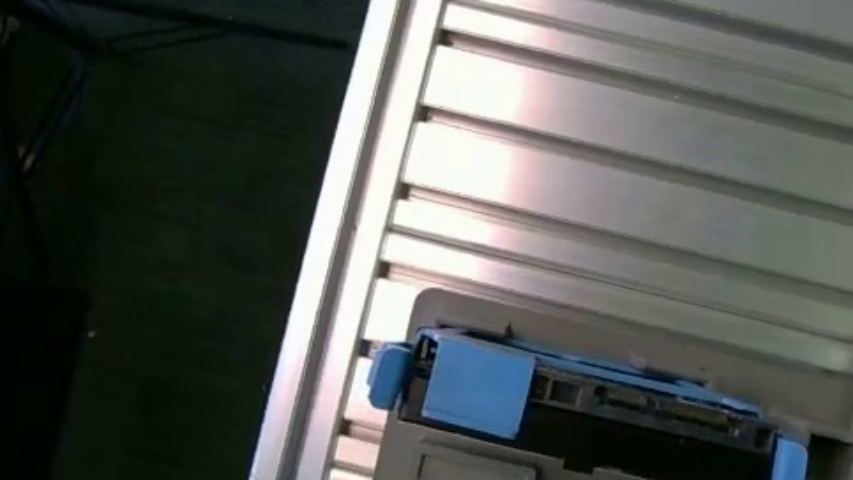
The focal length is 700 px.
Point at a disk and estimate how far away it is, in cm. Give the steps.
Pixel: (592, 417)
Edges: (377, 354), (805, 474)
Span in the image = sqrt((805 - 377)**2 + (474 - 354)**2) = 445 px
Actual span ~ 11.3 cm
Depth = focal length * actual span / span in the image = 700 * 11.3 / 445 = 17.8 cm
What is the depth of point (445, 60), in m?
0.34
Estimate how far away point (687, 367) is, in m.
0.33
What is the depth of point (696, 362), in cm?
33.4
